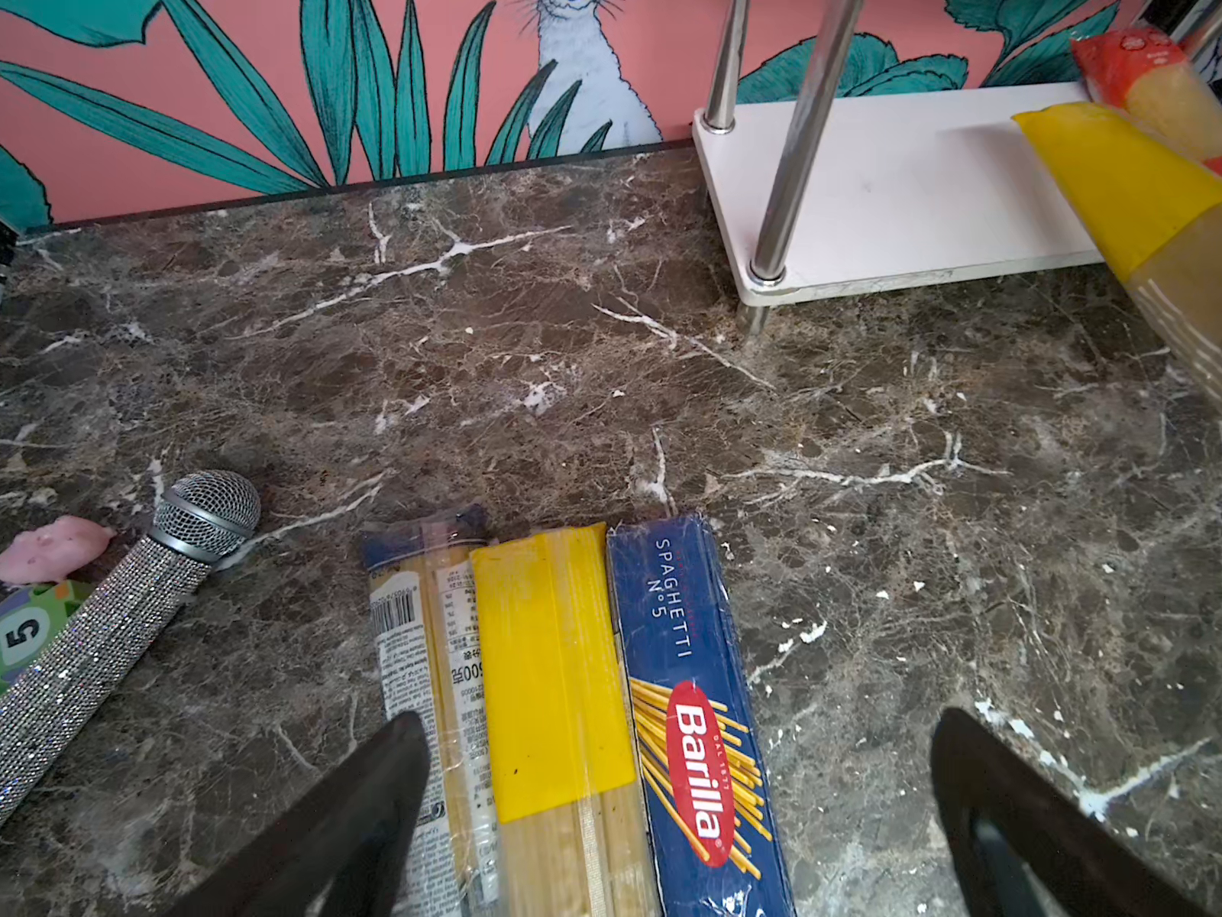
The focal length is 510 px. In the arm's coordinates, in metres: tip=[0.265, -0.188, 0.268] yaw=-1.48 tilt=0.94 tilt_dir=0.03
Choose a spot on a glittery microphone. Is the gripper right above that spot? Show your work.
Glittery microphone: at (209, 510)
Where the gripper would land: (639, 731)
Error right in the image ≈ -0.263 m
Error up in the image ≈ 0.114 m
Image right, in the arm's axes = (cos(yaw), sin(yaw)) = (cos(-1.48), sin(-1.48)) = (0.091, -0.996)
Image up, in the arm's axes = (-sin(yaw), cos(yaw)) = (0.996, 0.091)
Move = error right × image right + error up × image up = -0.263 × (0.091, -0.996) + 0.114 × (0.996, 0.091) = (0.090, 0.272) m
Goal = tip + move = (0.265, -0.188) + (0.090, 0.272) = (0.355, 0.084) m
Length of the move = √(0.090² + 0.272²) = 0.287 m
Lined up (within 0.02 m)? 0.287 ≥ 0.02, so no
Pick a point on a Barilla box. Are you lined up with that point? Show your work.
Barilla box: at (703, 775)
Where the gripper would land: (639, 731)
Error right in the image ≈ 0.035 m
Error up in the image ≈ -0.020 m
Image right, in the arm's axes = (cos(yaw), sin(yaw)) = (cos(-1.48), sin(-1.48)) = (0.091, -0.996)
Image up, in the arm's axes = (-sin(yaw), cos(yaw)) = (0.996, 0.091)
Move = error right × image right + error up × image up = 0.035 × (0.091, -0.996) + (-0.020) × (0.996, 0.091) = (-0.017, -0.037) m
Goal = tip + move = (0.265, -0.188) + (-0.017, -0.037) = (0.248, -0.225) m
Length of the move = √((-0.017)² + (-0.037)²) = 0.041 m
Lined up (within 0.02 m)? 0.041 ≥ 0.02, so no
